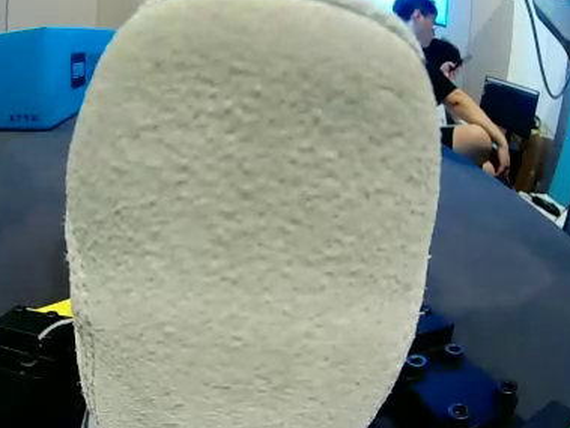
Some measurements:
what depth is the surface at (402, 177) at It's about 0.05 meters away.
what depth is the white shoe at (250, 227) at It's about 0.04 meters away.
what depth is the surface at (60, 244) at It's about 0.16 meters away.
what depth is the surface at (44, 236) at It's about 0.16 meters away.
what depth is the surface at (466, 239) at It's about 0.24 meters away.
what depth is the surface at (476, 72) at It's about 2.10 meters away.
